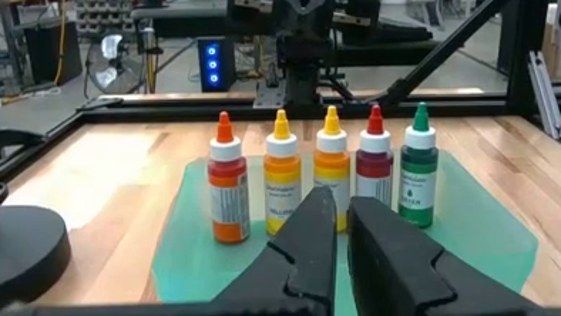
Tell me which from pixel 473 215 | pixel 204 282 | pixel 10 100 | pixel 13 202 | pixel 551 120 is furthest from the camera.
pixel 10 100

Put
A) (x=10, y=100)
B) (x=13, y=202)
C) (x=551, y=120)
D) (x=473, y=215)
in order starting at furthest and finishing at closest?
(x=10, y=100), (x=551, y=120), (x=13, y=202), (x=473, y=215)

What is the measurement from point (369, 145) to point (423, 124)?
5.7cm

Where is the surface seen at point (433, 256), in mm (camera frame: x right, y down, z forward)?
(24, 15, 72)

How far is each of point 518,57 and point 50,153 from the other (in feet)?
2.505

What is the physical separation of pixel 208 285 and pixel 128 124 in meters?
0.511

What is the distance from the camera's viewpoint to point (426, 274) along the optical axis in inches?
2.65

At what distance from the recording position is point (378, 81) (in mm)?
1007

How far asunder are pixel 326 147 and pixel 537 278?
0.216 metres

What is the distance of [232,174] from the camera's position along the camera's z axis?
0.427 meters

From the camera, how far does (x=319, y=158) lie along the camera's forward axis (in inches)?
17.19

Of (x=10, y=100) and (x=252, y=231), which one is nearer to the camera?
(x=252, y=231)

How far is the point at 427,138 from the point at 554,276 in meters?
0.162

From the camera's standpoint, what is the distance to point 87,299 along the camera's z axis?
1.342 feet

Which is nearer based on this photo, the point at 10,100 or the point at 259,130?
the point at 259,130

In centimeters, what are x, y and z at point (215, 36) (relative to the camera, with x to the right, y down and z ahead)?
(-15.7, -29.8, 112.1)

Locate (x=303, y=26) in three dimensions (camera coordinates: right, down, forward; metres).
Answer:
(0.036, -0.200, 0.689)

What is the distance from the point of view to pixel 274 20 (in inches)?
27.70

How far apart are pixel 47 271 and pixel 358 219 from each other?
1.300 ft

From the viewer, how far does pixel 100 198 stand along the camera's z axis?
1.864 ft

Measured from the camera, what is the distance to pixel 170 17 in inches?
43.59

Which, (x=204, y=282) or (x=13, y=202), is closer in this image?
(x=204, y=282)

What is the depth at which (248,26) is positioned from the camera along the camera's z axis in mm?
736
